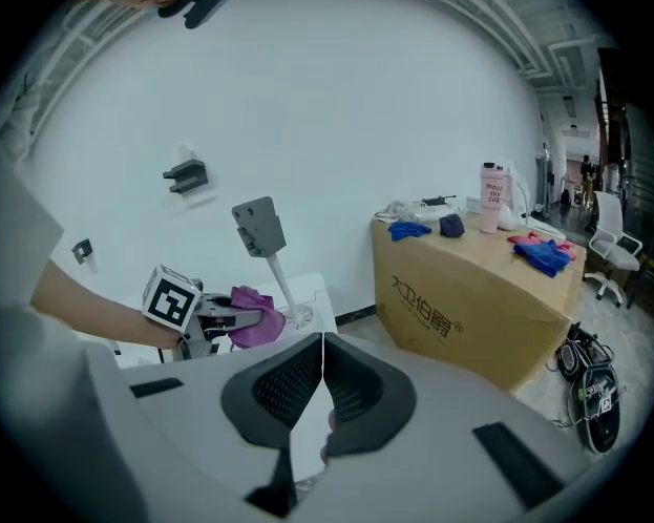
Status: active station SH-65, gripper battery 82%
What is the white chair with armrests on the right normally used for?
It is normally used for sitting on.

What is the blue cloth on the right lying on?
A large cardboard box

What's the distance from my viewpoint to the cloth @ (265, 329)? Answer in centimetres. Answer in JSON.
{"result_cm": 28.2}

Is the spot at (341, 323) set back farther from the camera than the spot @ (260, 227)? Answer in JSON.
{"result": true}

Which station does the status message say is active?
SH-65

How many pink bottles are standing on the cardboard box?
One

